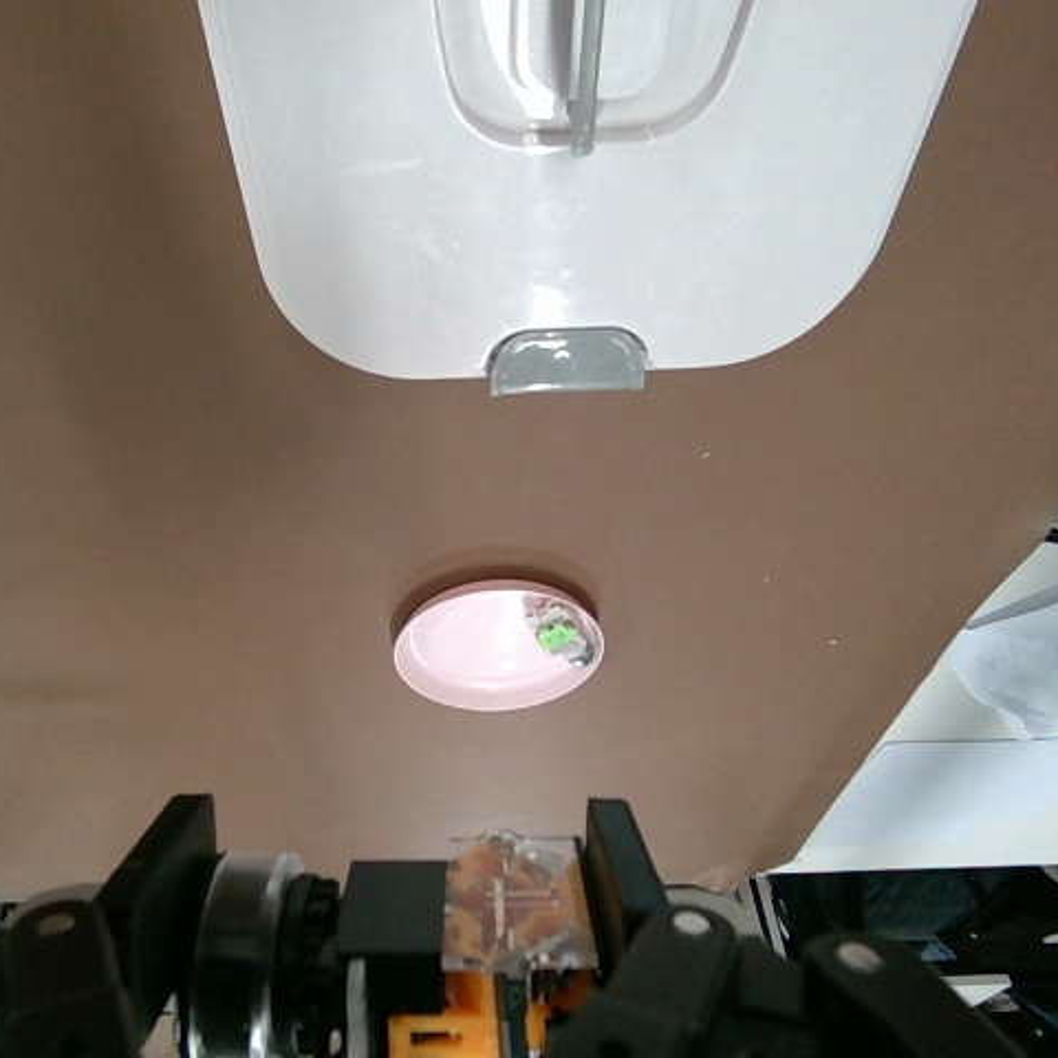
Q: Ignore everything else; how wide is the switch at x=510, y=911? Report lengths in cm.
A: Around 2.2 centimeters.
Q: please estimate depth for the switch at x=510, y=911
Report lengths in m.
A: Around 0.129 meters.
